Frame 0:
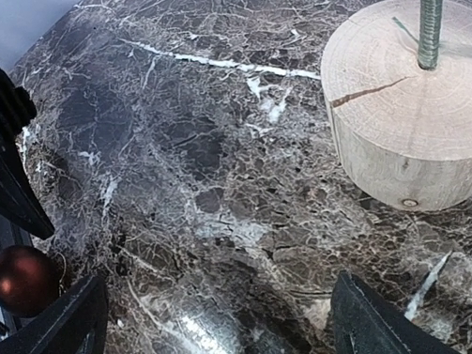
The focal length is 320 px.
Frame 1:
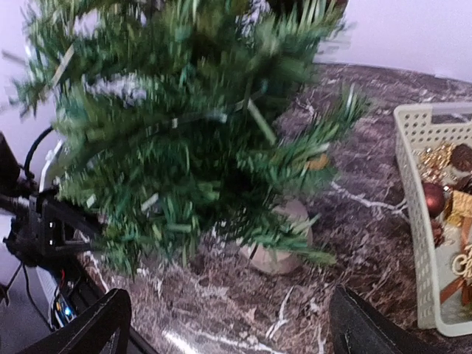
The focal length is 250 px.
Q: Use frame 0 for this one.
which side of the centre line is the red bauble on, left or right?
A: Left
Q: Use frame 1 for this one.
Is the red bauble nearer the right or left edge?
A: Right
